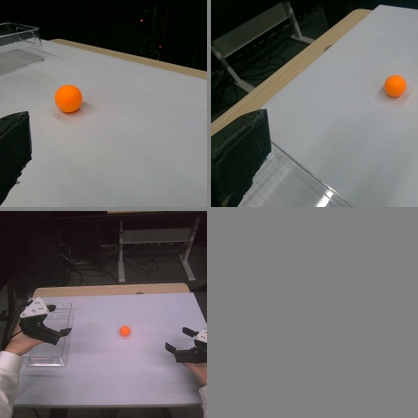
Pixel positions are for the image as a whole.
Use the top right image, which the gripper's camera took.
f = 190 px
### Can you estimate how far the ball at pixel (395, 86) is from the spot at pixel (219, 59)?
155 centimetres

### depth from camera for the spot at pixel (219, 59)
156 centimetres

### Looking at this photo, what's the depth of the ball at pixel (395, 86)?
32 centimetres

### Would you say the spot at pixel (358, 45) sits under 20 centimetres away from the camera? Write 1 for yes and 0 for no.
0

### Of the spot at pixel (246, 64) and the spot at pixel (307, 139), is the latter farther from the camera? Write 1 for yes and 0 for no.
0

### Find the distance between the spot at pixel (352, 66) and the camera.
44 centimetres

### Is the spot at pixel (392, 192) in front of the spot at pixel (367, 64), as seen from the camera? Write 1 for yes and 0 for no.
1

